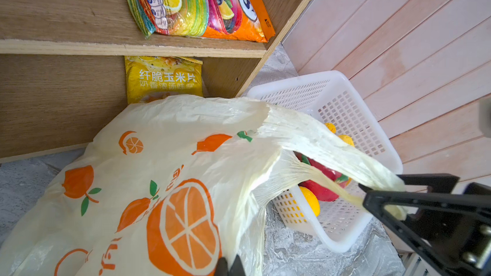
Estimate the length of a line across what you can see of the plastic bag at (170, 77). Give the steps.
True span ~ 12.1 cm
Opposite edges: (126, 80), (201, 75)
Span in pixels = sqrt((201 - 126)**2 + (80 - 75)**2) = 75 px
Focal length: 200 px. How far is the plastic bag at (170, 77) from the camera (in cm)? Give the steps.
Distance = focal length * true span / span in pixels = 200 * 12.1 / 75 = 32.3 cm
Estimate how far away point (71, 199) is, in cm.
20.7
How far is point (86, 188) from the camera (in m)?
0.209
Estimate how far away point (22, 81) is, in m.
0.253
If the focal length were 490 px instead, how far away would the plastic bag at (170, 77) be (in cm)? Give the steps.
Distance = focal length * true span / span in pixels = 490 * 12.1 / 75 = 79.1 cm
